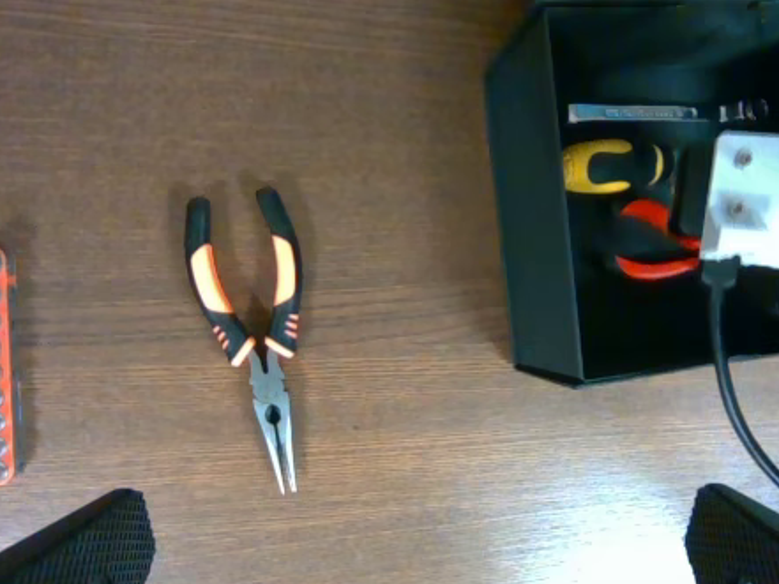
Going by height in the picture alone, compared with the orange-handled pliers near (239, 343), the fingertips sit lower.
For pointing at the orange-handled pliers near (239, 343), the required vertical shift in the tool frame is down.
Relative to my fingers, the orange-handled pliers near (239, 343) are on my left.
